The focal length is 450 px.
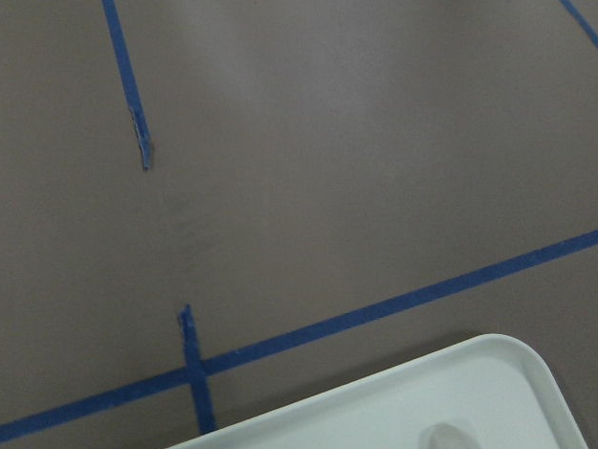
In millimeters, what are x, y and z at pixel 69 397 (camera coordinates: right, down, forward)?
(-134, 101, 259)

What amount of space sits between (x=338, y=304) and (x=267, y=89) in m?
0.182

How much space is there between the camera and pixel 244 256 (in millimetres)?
301

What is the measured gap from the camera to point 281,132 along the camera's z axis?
34.3 centimetres

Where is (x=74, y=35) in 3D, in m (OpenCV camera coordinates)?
(-0.185, -0.156, 0.366)

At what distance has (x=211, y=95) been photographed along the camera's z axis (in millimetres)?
352

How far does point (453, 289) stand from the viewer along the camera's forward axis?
0.302 m

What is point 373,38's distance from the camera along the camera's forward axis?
0.391 meters

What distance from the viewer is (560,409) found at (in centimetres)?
27.3

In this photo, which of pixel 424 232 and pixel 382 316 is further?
pixel 424 232

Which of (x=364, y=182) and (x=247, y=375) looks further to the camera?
(x=364, y=182)

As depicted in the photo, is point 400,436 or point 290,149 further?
point 290,149

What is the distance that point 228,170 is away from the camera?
32.6 centimetres

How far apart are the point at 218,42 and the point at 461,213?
241 mm

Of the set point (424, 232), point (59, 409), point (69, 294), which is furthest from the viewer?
point (424, 232)

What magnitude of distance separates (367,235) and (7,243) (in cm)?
24.3

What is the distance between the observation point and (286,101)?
14.01 inches

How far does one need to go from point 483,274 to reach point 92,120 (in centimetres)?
30.7

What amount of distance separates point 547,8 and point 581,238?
0.239 meters

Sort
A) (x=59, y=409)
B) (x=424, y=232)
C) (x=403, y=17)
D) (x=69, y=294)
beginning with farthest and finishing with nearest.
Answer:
1. (x=403, y=17)
2. (x=424, y=232)
3. (x=69, y=294)
4. (x=59, y=409)

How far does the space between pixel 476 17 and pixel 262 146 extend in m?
0.244

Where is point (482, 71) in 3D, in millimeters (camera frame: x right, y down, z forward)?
(159, -132, 385)

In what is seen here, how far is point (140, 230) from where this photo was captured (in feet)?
0.992
